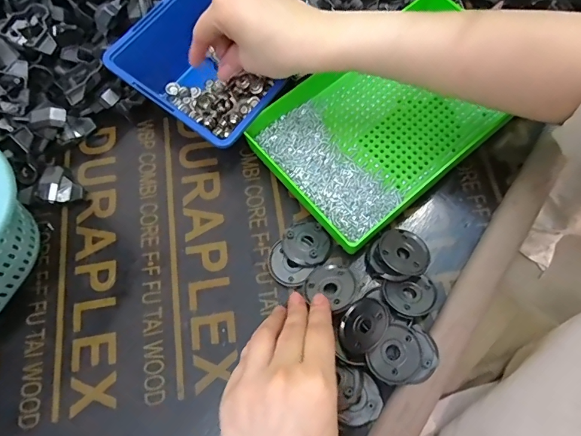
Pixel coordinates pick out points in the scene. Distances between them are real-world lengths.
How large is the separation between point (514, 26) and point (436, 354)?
237 mm

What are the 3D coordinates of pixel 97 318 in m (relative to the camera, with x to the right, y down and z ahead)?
(-0.163, 0.085, 0.345)

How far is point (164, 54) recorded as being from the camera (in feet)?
1.342

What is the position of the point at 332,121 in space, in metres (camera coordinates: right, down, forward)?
(0.040, -0.091, 0.372)

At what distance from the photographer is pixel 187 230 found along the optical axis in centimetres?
36.6

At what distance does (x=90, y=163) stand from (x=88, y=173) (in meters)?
0.011

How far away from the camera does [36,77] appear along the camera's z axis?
1.286 feet

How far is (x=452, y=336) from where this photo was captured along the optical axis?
0.303 m

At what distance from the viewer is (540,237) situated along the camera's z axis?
100.3 cm

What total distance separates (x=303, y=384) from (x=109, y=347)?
0.196 m

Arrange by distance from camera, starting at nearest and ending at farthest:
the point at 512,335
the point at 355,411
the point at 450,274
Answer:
the point at 355,411 → the point at 450,274 → the point at 512,335

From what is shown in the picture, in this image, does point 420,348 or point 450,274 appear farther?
point 450,274

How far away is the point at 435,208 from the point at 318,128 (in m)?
0.129

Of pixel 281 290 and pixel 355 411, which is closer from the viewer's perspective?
pixel 355 411

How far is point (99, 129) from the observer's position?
408mm

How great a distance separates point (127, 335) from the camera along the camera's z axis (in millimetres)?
337

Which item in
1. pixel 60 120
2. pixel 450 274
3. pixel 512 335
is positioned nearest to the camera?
pixel 450 274

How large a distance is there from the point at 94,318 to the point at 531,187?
38.9cm

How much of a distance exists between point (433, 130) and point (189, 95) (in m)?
0.245

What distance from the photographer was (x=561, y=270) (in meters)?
0.982

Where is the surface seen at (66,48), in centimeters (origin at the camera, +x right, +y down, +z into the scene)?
(-22.3, -16.9, 41.0)

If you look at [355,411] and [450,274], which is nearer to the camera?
[355,411]

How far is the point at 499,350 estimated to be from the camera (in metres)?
0.420
